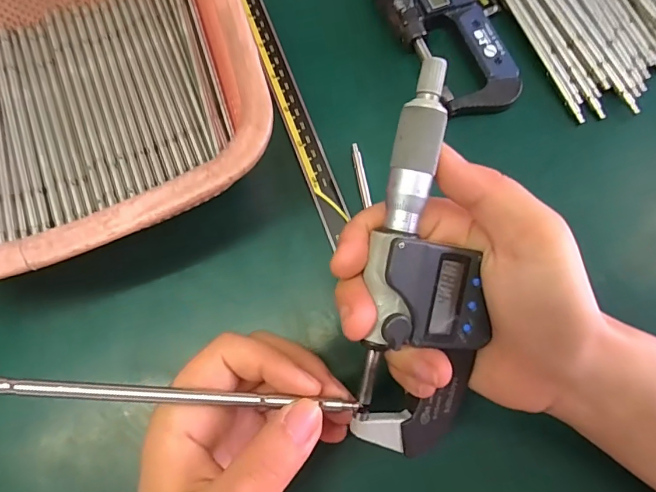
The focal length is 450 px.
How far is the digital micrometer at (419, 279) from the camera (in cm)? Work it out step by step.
Endpoints: (444, 58), (412, 455)
Real size ≈ 16.0 cm
Apparent size = √((444 − 412)² + (455 − 58)²) = 398 px
Distance = focal length × real size ÷ apparent size = 450 × 16.0 ÷ 398 = 18.1 cm
